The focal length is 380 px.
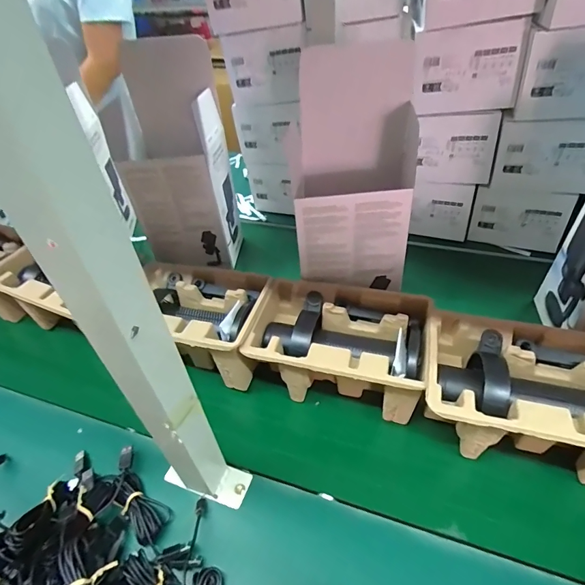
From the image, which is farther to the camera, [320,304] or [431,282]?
[431,282]

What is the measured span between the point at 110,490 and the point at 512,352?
18.95 inches

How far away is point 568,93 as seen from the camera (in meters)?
0.542

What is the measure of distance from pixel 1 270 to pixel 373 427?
2.017 ft

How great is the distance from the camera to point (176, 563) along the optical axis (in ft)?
1.237

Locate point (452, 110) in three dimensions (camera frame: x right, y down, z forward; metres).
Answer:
(0.251, -0.285, 0.601)

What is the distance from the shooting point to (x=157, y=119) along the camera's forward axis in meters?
0.659

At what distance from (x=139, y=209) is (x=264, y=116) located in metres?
0.294

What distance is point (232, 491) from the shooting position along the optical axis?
1.445 ft

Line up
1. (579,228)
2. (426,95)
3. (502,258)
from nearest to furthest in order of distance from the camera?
(579,228) → (426,95) → (502,258)

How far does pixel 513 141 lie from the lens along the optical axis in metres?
0.604

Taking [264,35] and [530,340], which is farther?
[264,35]

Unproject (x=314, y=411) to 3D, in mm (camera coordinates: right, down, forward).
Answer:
(30, 164, 527)

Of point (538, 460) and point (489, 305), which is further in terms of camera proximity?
point (489, 305)

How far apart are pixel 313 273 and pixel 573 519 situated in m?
0.423

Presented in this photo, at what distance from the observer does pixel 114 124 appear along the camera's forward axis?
0.595 meters

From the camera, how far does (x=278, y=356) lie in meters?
0.457

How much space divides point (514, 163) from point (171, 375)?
2.027 ft

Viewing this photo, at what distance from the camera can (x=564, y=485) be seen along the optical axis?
0.439 metres

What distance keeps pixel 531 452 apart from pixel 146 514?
44.2 centimetres

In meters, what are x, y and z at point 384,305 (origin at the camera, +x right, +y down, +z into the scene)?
(0.126, 0.017, 0.523)

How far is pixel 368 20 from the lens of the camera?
1.908 ft

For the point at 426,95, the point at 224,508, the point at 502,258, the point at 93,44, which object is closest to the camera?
the point at 224,508
